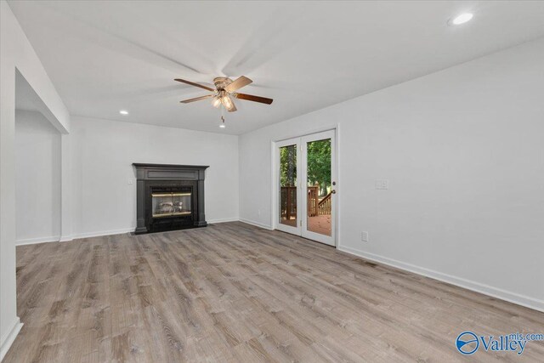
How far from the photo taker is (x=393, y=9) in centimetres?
179

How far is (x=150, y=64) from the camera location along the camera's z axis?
2.59 m

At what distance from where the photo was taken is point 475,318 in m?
2.02

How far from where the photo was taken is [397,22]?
6.34 ft

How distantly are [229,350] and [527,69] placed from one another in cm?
353

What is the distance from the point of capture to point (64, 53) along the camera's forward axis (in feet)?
7.81

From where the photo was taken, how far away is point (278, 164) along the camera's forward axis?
17.8ft

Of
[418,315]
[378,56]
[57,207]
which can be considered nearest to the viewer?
[418,315]

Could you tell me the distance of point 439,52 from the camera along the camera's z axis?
7.79 ft

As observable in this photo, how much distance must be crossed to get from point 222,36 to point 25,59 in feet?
5.74

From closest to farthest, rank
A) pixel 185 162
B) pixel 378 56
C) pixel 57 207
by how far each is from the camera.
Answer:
pixel 378 56, pixel 57 207, pixel 185 162

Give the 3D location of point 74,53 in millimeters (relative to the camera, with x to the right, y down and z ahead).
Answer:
(-1998, -1289, 2385)

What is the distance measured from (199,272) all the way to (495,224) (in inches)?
131

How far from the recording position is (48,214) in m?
4.46

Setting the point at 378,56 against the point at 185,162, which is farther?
the point at 185,162

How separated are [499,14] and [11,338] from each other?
4370 mm

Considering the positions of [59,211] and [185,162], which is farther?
[185,162]

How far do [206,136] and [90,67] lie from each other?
355cm

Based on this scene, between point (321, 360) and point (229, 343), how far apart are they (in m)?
0.65

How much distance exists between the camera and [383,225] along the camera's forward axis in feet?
10.9

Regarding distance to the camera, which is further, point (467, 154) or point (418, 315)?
point (467, 154)

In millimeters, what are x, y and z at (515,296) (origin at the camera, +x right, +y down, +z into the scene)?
(2330, 1098, 2256)

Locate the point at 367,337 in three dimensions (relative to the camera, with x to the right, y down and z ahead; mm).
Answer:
(720, 1170, 1774)
